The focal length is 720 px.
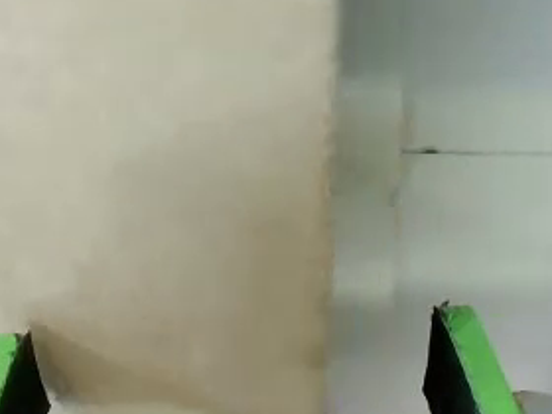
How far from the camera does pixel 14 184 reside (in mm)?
144

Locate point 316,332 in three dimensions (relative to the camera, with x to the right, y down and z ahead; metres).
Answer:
(0.008, 0.024, 0.137)

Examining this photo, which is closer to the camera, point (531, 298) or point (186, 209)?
point (186, 209)

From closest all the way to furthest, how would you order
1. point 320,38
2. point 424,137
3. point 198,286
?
1. point 320,38
2. point 198,286
3. point 424,137

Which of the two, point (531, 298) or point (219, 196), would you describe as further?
point (531, 298)

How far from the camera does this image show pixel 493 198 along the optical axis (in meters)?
0.255

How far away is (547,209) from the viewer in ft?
0.834

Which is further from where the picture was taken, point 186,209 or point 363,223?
point 363,223

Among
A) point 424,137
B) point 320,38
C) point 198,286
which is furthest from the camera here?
point 424,137

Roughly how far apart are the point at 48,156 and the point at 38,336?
47 mm

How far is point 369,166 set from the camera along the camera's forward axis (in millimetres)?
256

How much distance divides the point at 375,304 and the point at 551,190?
81mm

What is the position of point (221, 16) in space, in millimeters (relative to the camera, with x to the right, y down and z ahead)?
(-9, -32, 116)

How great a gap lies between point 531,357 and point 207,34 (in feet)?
0.733

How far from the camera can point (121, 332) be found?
15.0 centimetres

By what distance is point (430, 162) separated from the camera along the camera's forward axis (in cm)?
25.2

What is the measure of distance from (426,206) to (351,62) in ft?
0.198

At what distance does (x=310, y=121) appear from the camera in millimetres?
120

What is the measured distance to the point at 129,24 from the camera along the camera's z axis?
0.396 ft

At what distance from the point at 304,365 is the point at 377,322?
0.148 metres

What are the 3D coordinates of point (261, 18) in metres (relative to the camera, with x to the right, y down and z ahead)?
(-0.002, -0.031, 0.115)

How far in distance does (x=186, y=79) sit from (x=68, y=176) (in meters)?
0.034

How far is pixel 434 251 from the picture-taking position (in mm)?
267
